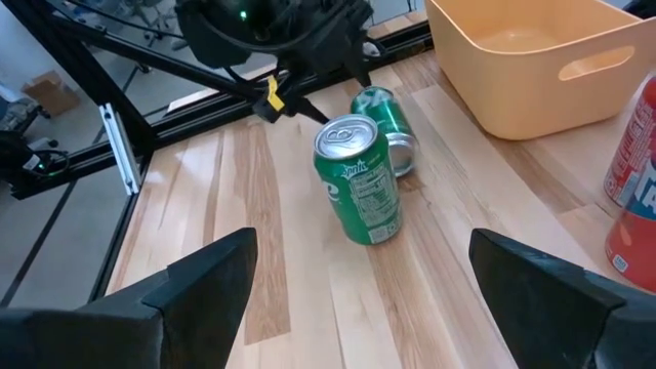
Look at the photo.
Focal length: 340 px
Scanning the photo from top to bottom, which of the red soda can @ column 631, row 236 or the green can @ column 352, row 152 would you reach first? the green can
If the image were rotated by two quarter turns, would the red soda can @ column 631, row 236 sit on the right or left? left
Suppose the frame gets spun around a half turn. Would the red soda can @ column 631, row 236 then be to the left or right of the green can @ column 352, row 152? left
